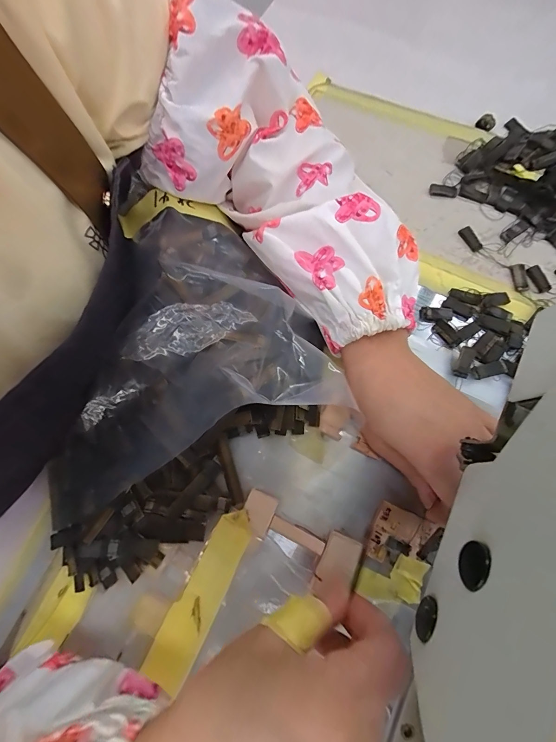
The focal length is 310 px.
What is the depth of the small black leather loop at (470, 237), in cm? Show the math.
Endpoints: (461, 228), (480, 251)
True span: about 2.5 cm
Span in pixels = sqrt((480 - 461)^2 + (251 - 228)^2) = 30 px
Distance from the camera = focal length * true span / span in pixels = 310 * 2.5 / 30 = 25.8 cm
